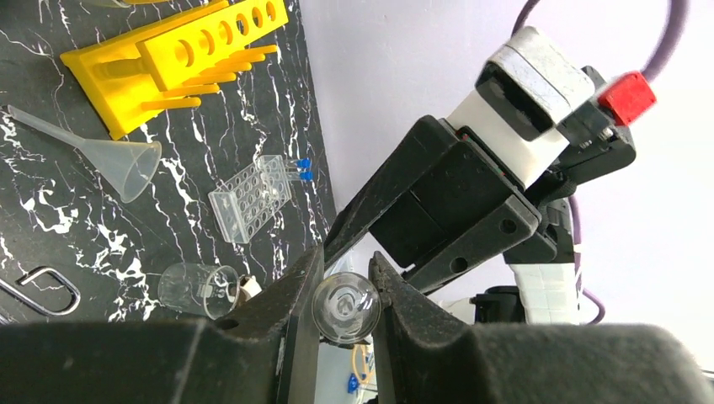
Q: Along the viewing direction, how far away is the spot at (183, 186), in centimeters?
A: ~42.5 centimetres
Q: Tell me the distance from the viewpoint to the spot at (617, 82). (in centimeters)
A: ~16.0 centimetres
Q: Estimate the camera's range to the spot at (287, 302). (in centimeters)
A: ~8.5 centimetres
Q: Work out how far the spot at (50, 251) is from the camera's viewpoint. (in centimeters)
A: ~29.5 centimetres
